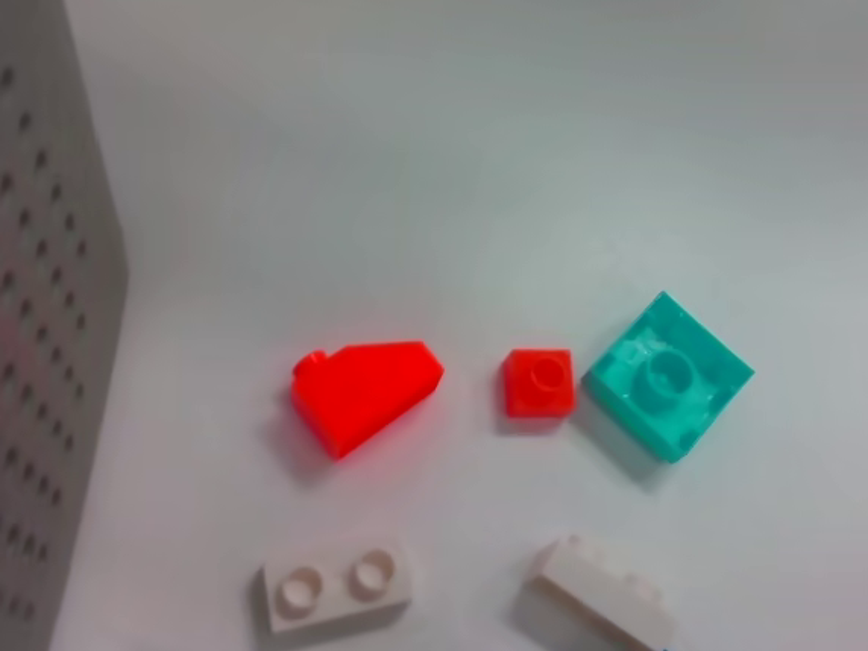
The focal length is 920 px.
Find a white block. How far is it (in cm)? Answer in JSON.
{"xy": [339, 580], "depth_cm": 20.5}
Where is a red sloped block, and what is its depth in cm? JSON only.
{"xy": [349, 393], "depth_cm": 21.7}
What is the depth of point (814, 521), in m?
0.24
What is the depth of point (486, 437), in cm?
23.4
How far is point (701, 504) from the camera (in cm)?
23.7
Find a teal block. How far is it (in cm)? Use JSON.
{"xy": [665, 378], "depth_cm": 24.2}
